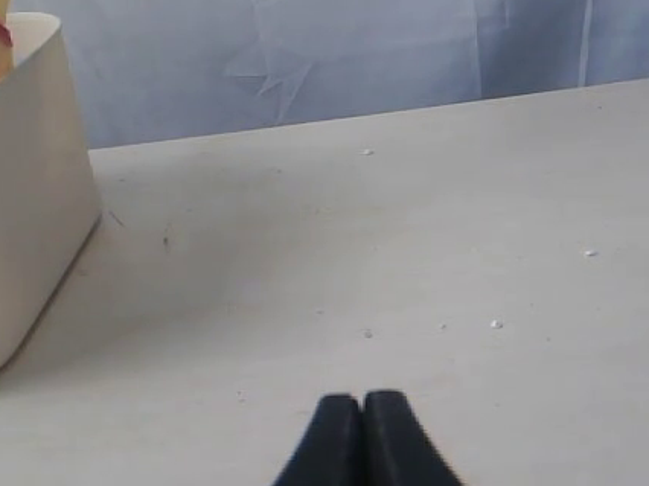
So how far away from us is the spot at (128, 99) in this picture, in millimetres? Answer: I'd estimate 790 millimetres.
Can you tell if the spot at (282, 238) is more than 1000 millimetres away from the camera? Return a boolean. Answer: false
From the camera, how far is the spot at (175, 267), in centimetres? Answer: Around 49.9 centimetres.
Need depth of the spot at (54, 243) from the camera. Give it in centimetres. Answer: 47.3 centimetres, roughly.
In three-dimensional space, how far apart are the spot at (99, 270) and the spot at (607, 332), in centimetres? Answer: Approximately 31.9 centimetres.
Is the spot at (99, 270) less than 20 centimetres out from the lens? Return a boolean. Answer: false
